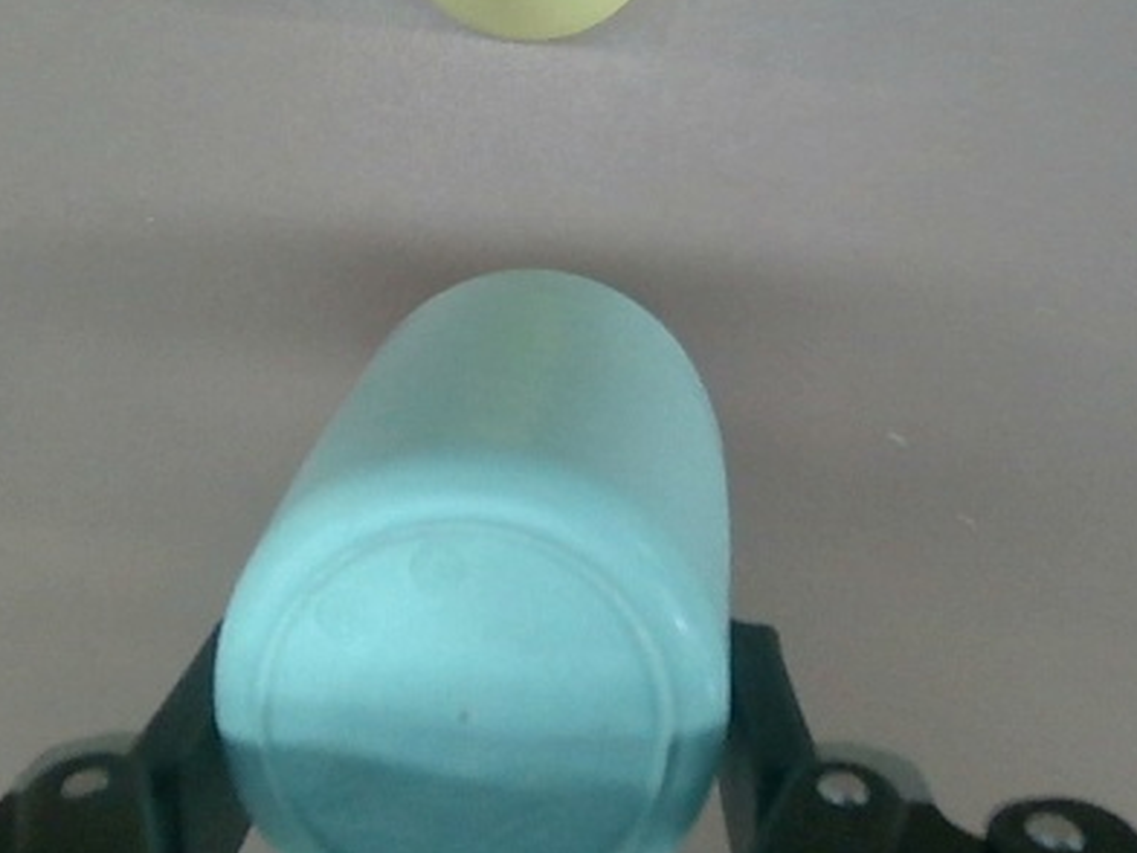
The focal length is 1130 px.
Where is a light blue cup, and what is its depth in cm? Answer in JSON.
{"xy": [471, 654], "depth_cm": 12.1}
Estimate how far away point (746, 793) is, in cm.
12.5
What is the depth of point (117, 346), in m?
0.313
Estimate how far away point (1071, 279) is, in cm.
31.1
